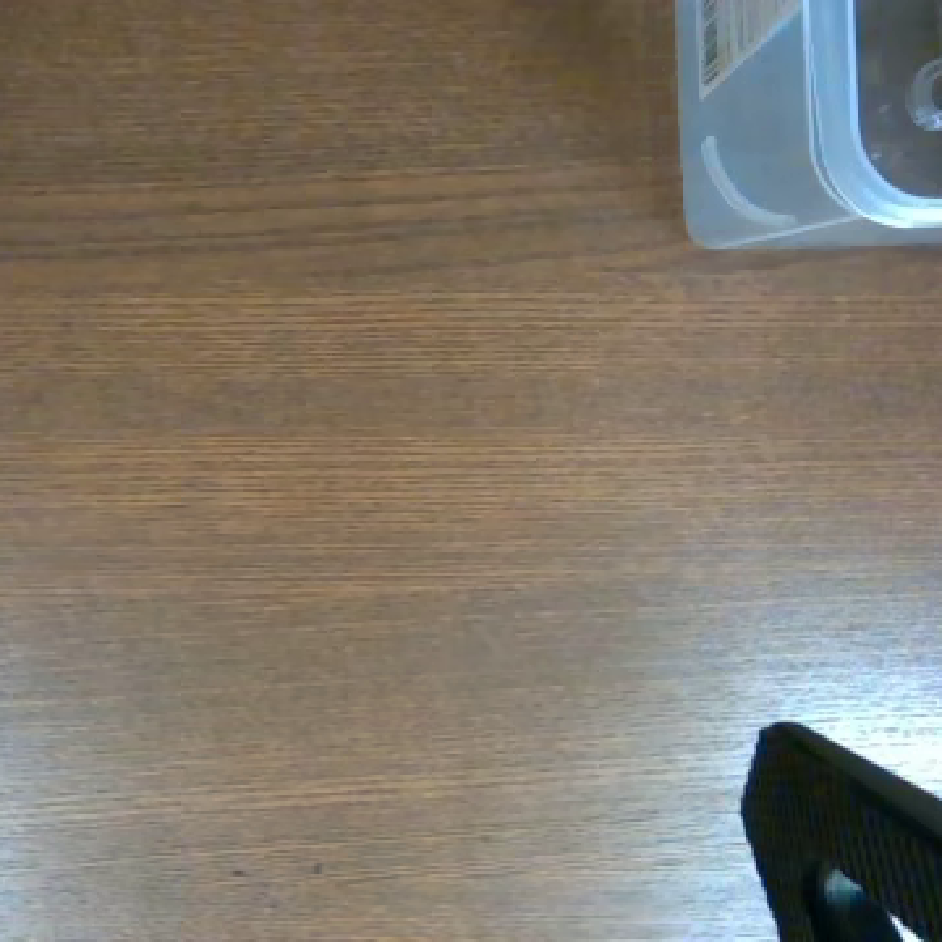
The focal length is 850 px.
In this image, how far are the gripper's fingertips from the container near (x=885, y=116)? Use a full sentence. Right now, the container near (x=885, y=116) is 286 millimeters from the gripper tips.
